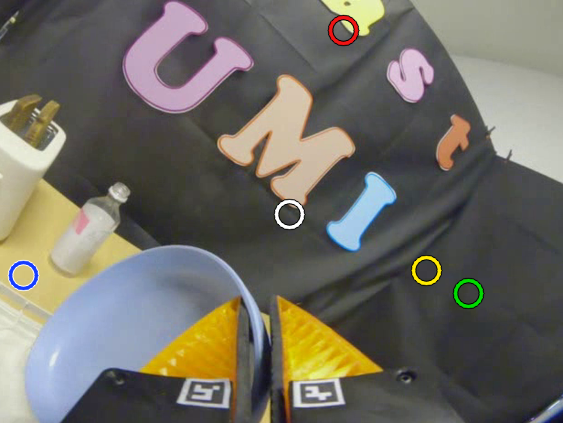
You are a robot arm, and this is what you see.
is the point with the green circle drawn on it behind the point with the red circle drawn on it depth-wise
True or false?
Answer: True
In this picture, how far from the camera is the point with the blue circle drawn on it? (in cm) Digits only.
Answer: 30.8
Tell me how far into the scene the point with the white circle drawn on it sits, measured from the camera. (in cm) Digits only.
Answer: 92.7
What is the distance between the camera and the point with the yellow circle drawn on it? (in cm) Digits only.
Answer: 117.9
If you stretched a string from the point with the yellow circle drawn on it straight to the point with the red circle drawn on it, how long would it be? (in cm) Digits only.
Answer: 113.3
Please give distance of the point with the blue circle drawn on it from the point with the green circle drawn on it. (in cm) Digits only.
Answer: 137.1
